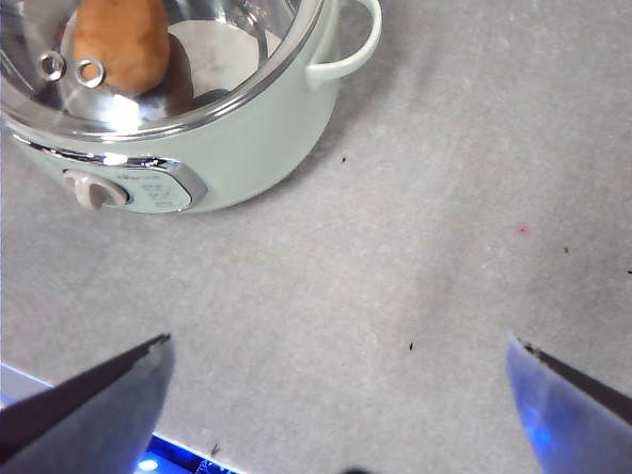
Q: Does the pot @ (x=240, y=106) lie on the left-hand or right-hand side of the gripper?
A: left
Q: what correction lines the end effector up with the potato @ (x=122, y=32)? horizontal and vertical
Answer in metres.
A: left 0.152 m / up 0.094 m
Q: Give the two-axis move, ignoring depth, that centers the gripper on the lid @ (x=122, y=91). Answer in metres.
A: left 0.157 m / up 0.057 m
Q: From the tips of the fingers, how far forward along the approach axis is the potato @ (x=122, y=32)? Answer in metres.
A: about 0.241 m
Q: wrist camera vertical offset from the gripper axis to the pot @ (x=240, y=106)
Answer in metres.
A: up 0.052 m
Q: Let me know the depth of the lid @ (x=122, y=91). Answer in metres.
A: about 0.336 m
Q: How far away along the pointing direction is the pot @ (x=240, y=106) from the gripper fingertips? Answer in metres.
A: about 0.173 m
